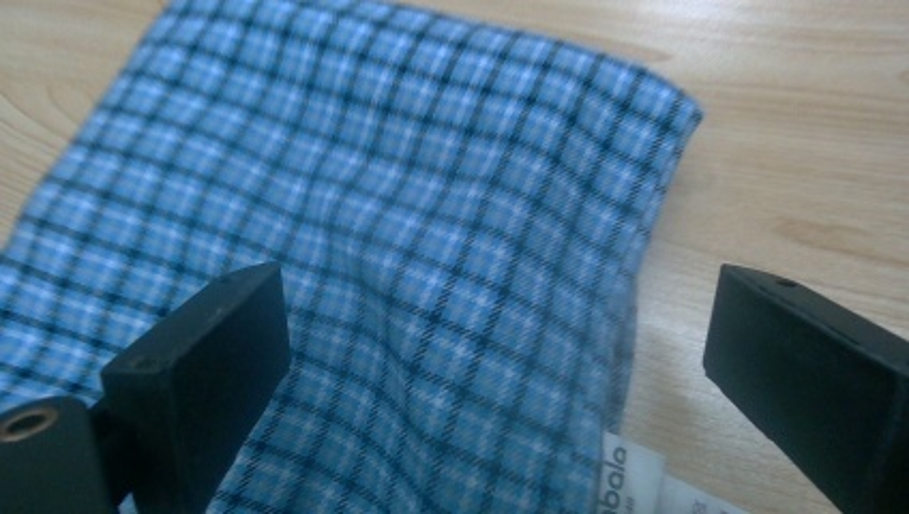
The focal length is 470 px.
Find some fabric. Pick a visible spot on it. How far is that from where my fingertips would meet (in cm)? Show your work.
Where the fingertips would meet: pixel (490, 292), depth ≈ 11.2 cm
Fabric: pixel (414, 153), depth ≈ 11.1 cm
Ahead = object depth - fingertip depth = 11.1 - 11.2 = -0.1 cm
Right of the fingertips ≈ -1.8 cm
Down from the fingertips ≈ -3.3 cm
Distance = √(ahead² + right² + down²) = √((-0.1)² + (-1.8)² + (-3.3)²) = 3.8 cm
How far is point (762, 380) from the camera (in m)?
0.080
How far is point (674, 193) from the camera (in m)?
0.130
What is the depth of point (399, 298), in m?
0.098
